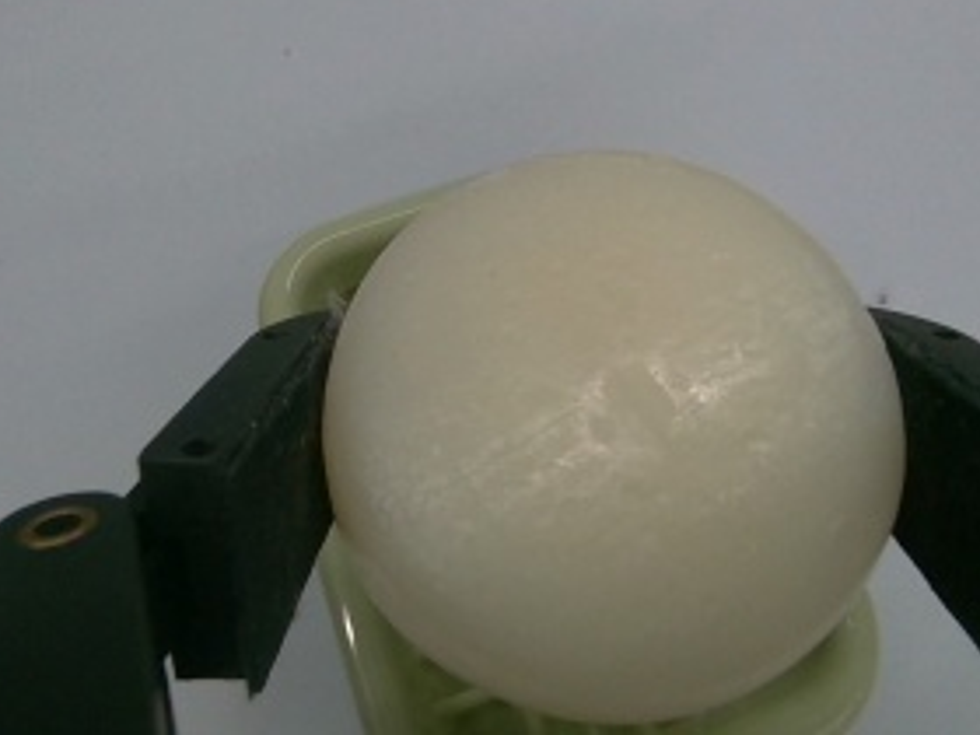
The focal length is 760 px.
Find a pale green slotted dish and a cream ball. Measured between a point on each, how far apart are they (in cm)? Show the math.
Pale green slotted dish: pixel (418, 701), depth ≈ 12.6 cm
Cream ball: pixel (614, 428), depth ≈ 7.3 cm
Gap across the image ≈ 5.9 cm
Depth gap = 12.6 - 7.3 = 5.3 cm
Distance = √(gap across the image² + depth gap²) = √(5.9² + 5.3²) = 7.9 cm
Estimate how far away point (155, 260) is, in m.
0.193
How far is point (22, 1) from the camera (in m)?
0.235
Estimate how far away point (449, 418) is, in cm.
7.6
